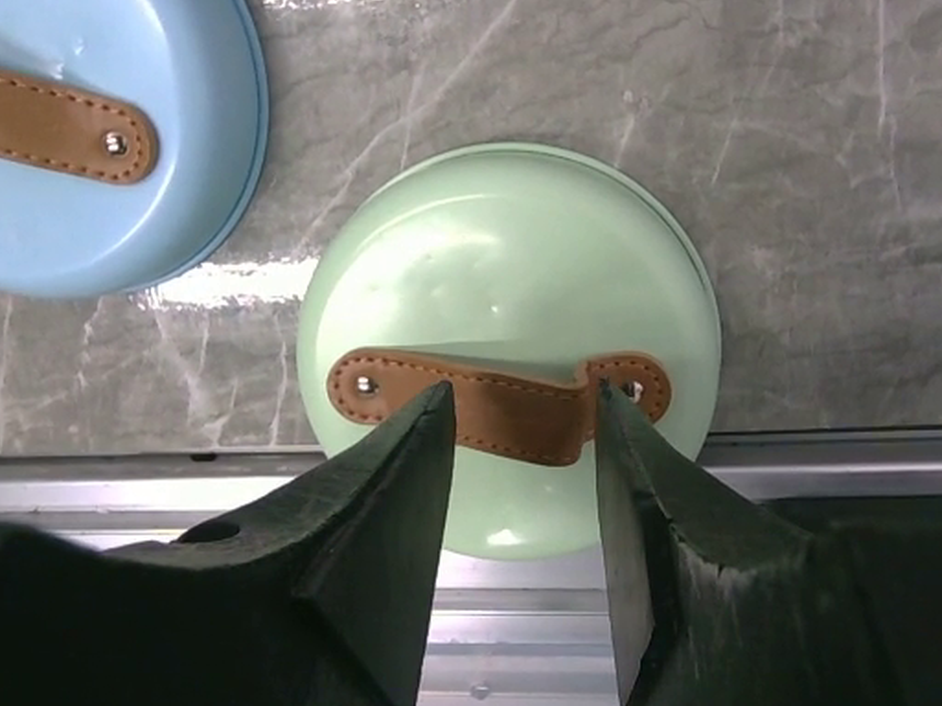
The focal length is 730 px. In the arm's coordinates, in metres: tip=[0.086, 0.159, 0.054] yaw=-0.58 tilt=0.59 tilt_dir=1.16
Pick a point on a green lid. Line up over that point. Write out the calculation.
Green lid: pixel (510, 256)
Going straight down, the gripper lands at: (531, 380)
Offset right in the image ≈ -0.004 m
Offset up in the image ≈ 0.027 m
Image right, in the arm's axes = (cos(yaw), sin(yaw)) = (cos(-0.58), sin(-0.58)) = (0.836, -0.548)
Image up, in the arm's axes = (-sin(yaw), cos(yaw)) = (0.548, 0.836)
Move = offset right × image right + offset up × image up = -0.004 × (0.836, -0.548) + 0.027 × (0.548, 0.836) = (0.011, 0.025) m
Goal = tip + move = (0.086, 0.159) + (0.011, 0.025) = (0.097, 0.184) m
Distance to move = √(0.011² + 0.025²) = 0.027 m
Lined up to begin with (within 0.02 m)? 0.027 ≥ 0.02, so no
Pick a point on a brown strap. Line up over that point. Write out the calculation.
Brown strap: pixel (37, 122)
Going straight down, the gripper lands at: (531, 380)
Offset right in the image ≈ -0.111 m
Offset up in the image ≈ 0.056 m
Image right, in the arm's axes = (cos(yaw), sin(yaw)) = (cos(-0.58), sin(-0.58)) = (0.836, -0.548)
Image up, in the arm's axes = (-sin(yaw), cos(yaw)) = (0.548, 0.836)
Move = offset right × image right + offset up × image up = -0.111 × (0.836, -0.548) + 0.056 × (0.548, 0.836) = (-0.062, 0.108) m
Goal = tip + move = (0.086, 0.159) + (-0.062, 0.108) = (0.024, 0.267) m
Distance to move = √((-0.062)² + 0.108²) = 0.125 m
Lined up to begin with (within 0.02 m)? 0.125 ≥ 0.02, so no
